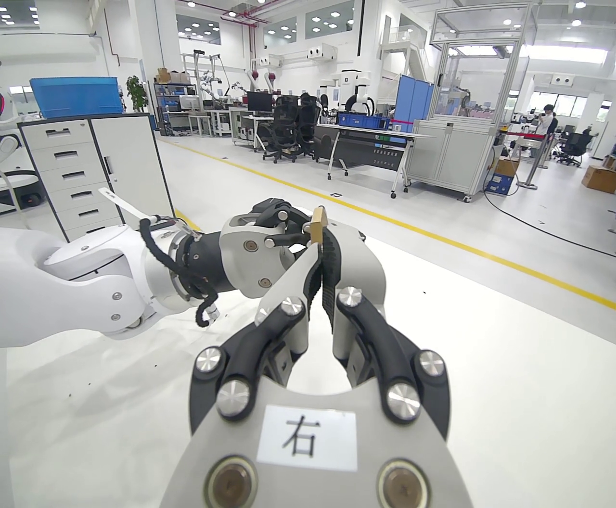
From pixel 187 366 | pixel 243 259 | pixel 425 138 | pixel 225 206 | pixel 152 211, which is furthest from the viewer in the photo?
pixel 425 138

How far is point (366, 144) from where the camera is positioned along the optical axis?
9.350 feet

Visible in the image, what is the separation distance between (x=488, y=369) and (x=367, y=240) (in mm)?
302

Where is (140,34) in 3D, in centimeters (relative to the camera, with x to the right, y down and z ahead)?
(-334.9, -396.7, 399.3)

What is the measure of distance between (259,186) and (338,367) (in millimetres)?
2851

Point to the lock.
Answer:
[319, 225]

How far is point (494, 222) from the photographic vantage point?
7.189ft

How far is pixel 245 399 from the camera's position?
60mm

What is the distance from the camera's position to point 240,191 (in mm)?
2736

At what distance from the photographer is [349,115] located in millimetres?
2751

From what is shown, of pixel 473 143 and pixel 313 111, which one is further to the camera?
pixel 313 111

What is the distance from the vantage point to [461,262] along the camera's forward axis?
164.6cm

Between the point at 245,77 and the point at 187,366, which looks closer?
the point at 187,366

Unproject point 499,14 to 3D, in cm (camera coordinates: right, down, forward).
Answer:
(186.6, -227.2, 206.1)

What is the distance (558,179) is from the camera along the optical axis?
359.4 cm

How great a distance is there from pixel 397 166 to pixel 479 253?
1380 mm

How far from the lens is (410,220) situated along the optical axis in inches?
86.66

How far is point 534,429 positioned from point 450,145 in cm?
297.8
